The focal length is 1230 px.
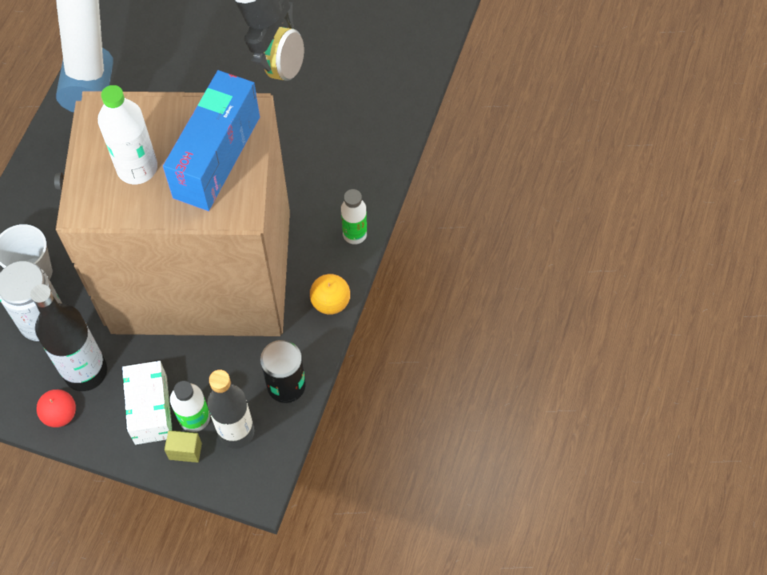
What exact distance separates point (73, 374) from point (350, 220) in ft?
1.756

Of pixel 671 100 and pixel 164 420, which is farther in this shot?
pixel 671 100

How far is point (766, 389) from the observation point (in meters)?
2.788

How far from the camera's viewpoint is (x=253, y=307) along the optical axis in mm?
2033

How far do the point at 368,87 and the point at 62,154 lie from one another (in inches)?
23.33

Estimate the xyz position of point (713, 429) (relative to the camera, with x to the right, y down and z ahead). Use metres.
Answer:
(0.738, 0.317, 2.746)

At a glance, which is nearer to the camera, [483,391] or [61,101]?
[61,101]

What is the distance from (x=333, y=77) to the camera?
238.1 cm

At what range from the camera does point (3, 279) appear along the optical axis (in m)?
2.019

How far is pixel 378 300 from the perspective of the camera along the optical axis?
289.4 cm

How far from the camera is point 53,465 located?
8.916ft

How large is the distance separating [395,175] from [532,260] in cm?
75.2

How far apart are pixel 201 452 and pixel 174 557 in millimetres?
671

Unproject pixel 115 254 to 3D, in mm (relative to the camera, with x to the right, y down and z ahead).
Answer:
(-409, -51, 1874)

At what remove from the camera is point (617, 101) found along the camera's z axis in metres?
3.142

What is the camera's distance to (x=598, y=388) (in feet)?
9.158
